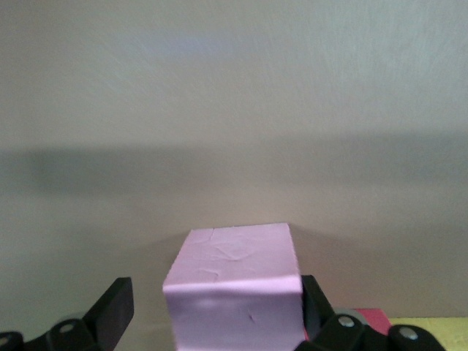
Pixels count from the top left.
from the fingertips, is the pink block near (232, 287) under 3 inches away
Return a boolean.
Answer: true
